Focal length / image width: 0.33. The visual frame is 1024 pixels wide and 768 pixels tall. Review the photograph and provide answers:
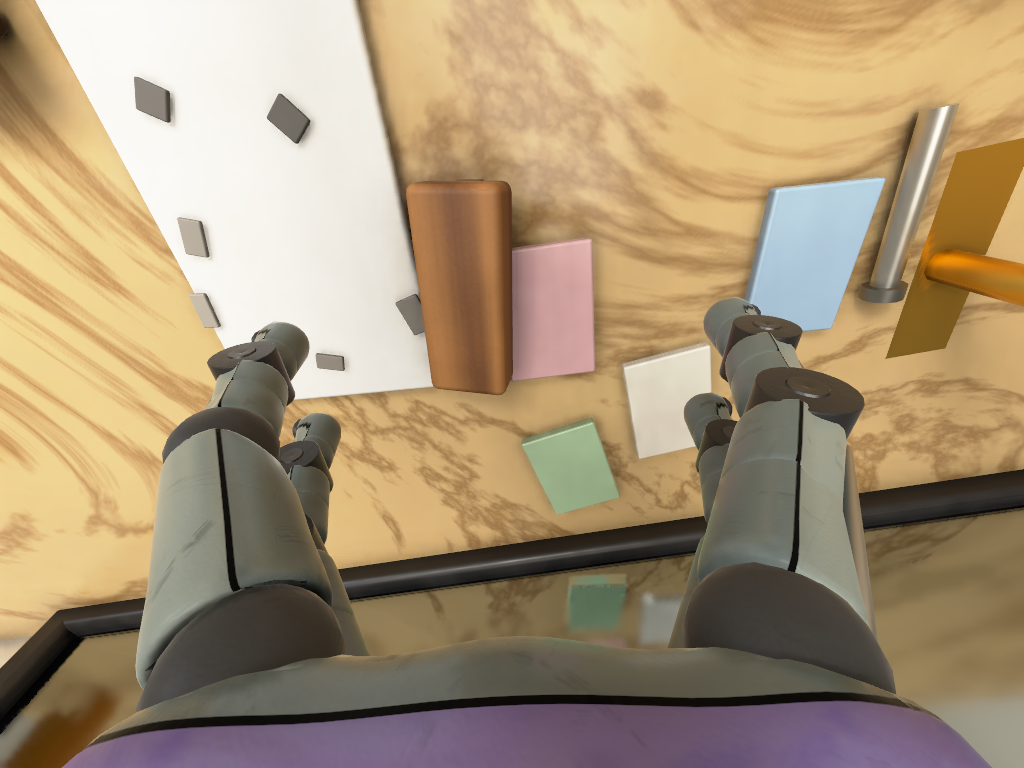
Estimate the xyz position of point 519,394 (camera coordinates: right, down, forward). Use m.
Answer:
(0.006, 0.008, 0.283)

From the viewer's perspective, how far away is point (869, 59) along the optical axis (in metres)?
0.185

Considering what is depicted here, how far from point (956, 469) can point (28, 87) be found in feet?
2.241

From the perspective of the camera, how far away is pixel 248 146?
193mm

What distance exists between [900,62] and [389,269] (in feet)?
0.931

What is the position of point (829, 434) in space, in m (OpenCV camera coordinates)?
(0.054, 0.009, 0.064)

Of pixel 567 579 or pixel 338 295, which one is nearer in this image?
pixel 338 295

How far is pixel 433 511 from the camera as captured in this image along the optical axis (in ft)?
1.139

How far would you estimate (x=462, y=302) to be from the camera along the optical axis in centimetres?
20.9

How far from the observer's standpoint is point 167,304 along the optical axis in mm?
243

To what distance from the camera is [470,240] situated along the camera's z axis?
19.1cm

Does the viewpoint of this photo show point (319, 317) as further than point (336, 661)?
Yes

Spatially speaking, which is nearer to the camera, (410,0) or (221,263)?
(410,0)

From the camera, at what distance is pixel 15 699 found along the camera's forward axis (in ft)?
1.178

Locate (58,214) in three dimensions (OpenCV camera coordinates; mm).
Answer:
(-259, -97, 215)

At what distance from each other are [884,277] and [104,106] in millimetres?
434

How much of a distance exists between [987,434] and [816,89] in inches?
12.92

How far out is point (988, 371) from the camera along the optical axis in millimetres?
279

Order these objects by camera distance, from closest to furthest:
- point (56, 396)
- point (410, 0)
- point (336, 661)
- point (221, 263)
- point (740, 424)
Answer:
point (336, 661)
point (740, 424)
point (410, 0)
point (221, 263)
point (56, 396)

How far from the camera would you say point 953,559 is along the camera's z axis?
0.981ft

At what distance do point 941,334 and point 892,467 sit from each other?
5.10 inches

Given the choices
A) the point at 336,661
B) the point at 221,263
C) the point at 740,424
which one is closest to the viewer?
the point at 336,661

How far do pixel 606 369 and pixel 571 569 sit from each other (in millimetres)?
205
